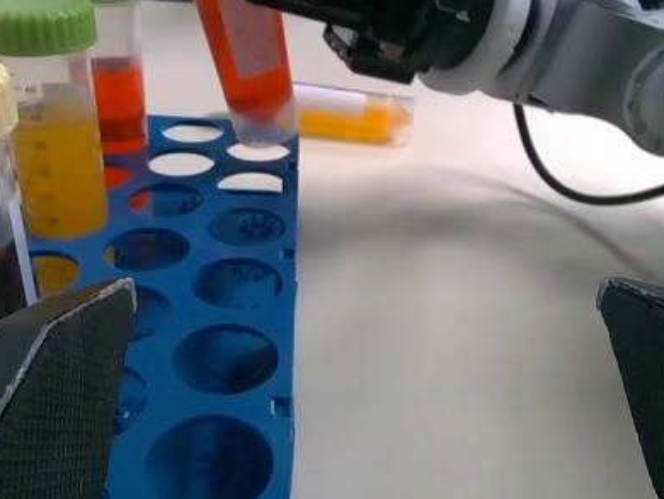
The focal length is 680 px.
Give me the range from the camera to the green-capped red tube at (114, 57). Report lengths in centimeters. 27.1
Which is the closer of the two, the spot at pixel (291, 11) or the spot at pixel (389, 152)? spot at pixel (291, 11)
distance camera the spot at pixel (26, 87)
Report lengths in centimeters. 19.7
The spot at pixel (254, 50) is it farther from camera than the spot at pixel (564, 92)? no
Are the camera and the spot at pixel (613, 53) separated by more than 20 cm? yes
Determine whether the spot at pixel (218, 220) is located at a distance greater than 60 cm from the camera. no
